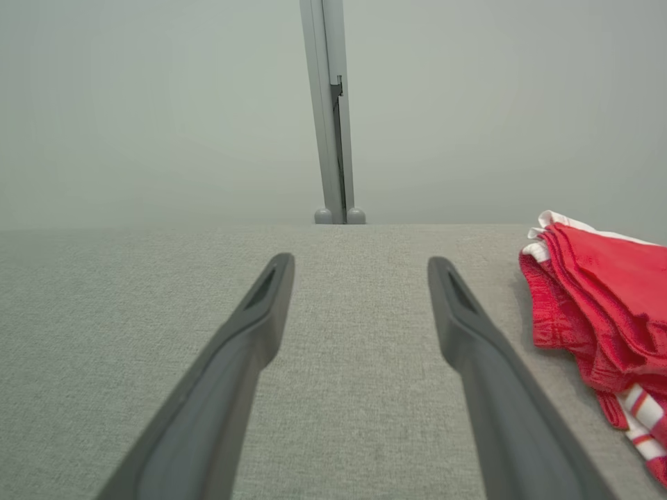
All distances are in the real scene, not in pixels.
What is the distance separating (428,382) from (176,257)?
0.309 metres

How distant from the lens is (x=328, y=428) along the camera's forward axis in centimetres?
20.7

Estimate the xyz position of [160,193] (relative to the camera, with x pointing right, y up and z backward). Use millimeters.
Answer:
(-391, 129, -799)

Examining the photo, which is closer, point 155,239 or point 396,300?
point 396,300

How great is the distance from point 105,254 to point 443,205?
0.581 m

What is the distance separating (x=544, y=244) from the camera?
0.262 metres

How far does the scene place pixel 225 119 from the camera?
68.1cm

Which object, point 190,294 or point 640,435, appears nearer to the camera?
point 640,435

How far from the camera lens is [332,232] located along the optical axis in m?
0.423

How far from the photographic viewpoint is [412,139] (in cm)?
63.7

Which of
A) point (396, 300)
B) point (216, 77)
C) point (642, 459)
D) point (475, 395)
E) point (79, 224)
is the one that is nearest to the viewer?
point (475, 395)

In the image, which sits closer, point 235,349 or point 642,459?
point 235,349

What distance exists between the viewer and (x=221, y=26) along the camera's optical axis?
595 millimetres

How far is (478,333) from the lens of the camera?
0.073 m

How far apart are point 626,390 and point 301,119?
62.5cm

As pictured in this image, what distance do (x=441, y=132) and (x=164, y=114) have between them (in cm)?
54.8

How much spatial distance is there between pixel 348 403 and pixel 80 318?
0.261 meters

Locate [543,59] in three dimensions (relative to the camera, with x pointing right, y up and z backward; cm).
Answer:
(35.2, 32.2, -52.6)

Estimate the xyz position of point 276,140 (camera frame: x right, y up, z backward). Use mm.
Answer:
(-111, 219, -685)

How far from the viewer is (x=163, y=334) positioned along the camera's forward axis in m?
0.289

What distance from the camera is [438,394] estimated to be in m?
0.216

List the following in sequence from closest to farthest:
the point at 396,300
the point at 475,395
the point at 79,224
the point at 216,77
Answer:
the point at 475,395
the point at 396,300
the point at 216,77
the point at 79,224

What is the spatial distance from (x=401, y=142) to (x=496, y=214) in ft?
0.830
